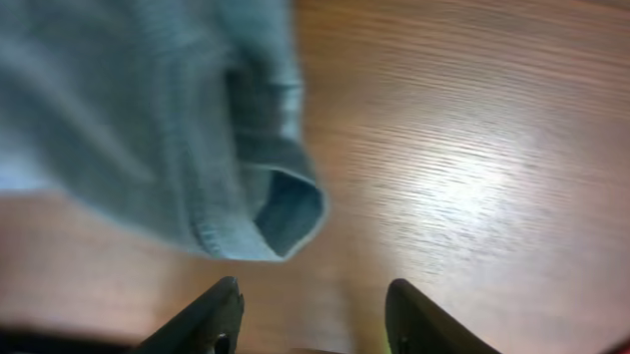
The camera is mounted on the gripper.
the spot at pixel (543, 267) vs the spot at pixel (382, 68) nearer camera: the spot at pixel (382, 68)
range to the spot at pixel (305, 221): 0.175 meters
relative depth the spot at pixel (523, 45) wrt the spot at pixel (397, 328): 0.047 meters
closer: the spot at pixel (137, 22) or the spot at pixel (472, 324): the spot at pixel (137, 22)
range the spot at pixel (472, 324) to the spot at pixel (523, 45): 0.202 meters
